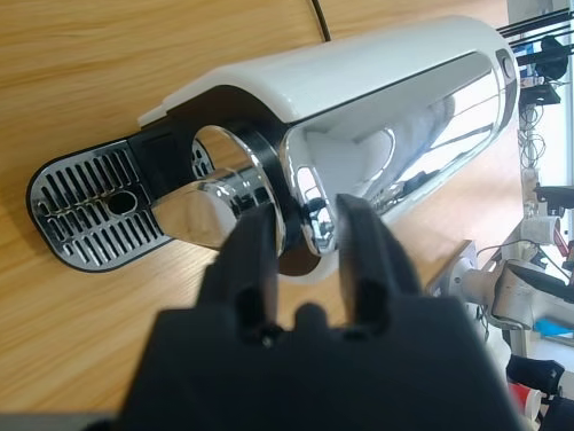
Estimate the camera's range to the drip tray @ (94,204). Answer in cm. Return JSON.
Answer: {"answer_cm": 24.3}
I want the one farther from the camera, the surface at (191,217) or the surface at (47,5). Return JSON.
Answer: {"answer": "surface at (47,5)"}
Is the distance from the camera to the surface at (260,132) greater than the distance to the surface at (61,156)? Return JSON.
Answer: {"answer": false}
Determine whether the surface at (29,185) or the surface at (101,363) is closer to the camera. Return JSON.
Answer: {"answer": "surface at (29,185)"}
